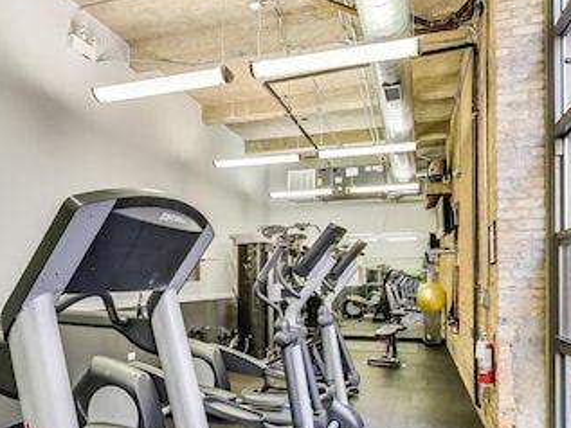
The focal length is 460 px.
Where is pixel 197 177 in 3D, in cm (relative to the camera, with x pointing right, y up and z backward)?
(-148, 56, -784)

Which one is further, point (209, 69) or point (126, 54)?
point (126, 54)

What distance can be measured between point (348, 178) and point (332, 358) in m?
6.62

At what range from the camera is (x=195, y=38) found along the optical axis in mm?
5960

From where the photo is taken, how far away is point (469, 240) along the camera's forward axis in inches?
222

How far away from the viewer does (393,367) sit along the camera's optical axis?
679 cm

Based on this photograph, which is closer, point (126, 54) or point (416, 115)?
point (126, 54)

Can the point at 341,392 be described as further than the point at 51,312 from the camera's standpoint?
Yes

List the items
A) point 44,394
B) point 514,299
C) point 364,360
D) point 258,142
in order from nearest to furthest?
point 44,394 → point 514,299 → point 364,360 → point 258,142

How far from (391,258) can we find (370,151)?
7.15 metres

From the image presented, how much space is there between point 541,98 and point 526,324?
167cm

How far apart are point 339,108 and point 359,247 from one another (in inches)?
152

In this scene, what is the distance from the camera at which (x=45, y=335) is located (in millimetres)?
1236

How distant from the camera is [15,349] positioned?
4.00 feet

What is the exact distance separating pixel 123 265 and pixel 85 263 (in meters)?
0.16

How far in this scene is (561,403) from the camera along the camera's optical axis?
316 centimetres

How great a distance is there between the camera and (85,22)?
5.34 m

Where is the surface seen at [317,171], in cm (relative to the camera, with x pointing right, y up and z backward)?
(71, 87, -1065)

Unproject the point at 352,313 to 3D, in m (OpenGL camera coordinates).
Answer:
(1.89, -2.91, -13.03)

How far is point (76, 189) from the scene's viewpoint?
5.09m

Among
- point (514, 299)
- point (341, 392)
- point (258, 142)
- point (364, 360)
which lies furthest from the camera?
point (258, 142)

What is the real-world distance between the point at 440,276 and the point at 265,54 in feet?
20.7

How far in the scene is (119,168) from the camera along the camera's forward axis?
19.0ft
